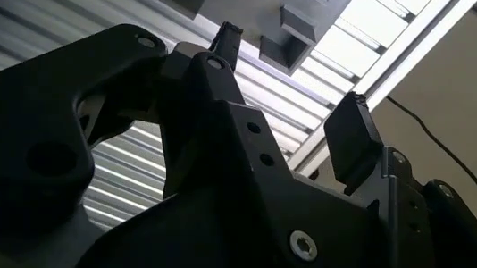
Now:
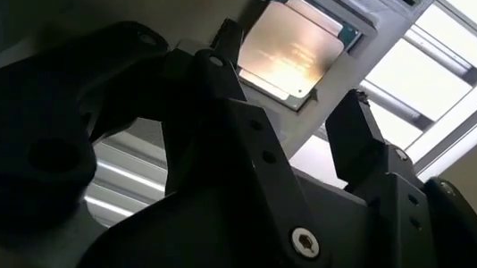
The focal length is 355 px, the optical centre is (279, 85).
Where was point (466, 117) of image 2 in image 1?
[437, 12]
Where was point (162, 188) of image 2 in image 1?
hidden
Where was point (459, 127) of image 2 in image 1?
[432, 20]
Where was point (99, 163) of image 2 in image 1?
hidden
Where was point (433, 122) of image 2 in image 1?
[415, 16]
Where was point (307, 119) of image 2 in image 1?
[332, 8]
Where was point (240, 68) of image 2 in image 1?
out of view
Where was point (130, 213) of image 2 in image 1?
hidden
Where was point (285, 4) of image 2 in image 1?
out of view
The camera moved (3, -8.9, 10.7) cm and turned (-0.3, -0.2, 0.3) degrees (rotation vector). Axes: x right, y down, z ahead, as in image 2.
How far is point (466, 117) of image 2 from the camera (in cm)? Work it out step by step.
Same point in image 1: (437, 12)
Lens distortion: small
Corrected for the turn = (437, 12) rotated by (0.3, 0.2, -0.3) degrees = (438, 9)
Parallax in y = 9 - 117 = -108 px
Pixels from centre = 9 - 85 = -76 px
Depth = (focal length * move down - pixels from centre * move ahead) / parallax = (355 * (-8.9) - (-76) * 10.7) / (-108) = (-3159.5 - (-813.2)) / (-108) = -2346.3 / (-108) = 21.7 cm
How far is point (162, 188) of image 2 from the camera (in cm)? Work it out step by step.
Same point in image 1: hidden, so can't triangulate
Estimated depth ~ 24.6 cm
